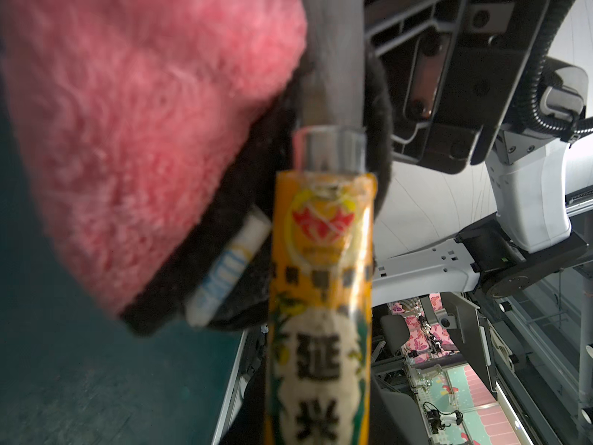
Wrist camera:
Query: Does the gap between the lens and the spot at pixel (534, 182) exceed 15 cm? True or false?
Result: True
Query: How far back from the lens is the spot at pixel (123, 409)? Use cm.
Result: 20.8 cm
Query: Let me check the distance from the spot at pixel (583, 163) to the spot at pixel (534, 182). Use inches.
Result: 21.1 in
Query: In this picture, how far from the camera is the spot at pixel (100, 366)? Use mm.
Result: 204 mm
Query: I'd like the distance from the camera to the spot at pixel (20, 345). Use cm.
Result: 17.0 cm
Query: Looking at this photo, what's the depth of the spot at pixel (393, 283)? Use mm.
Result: 325 mm
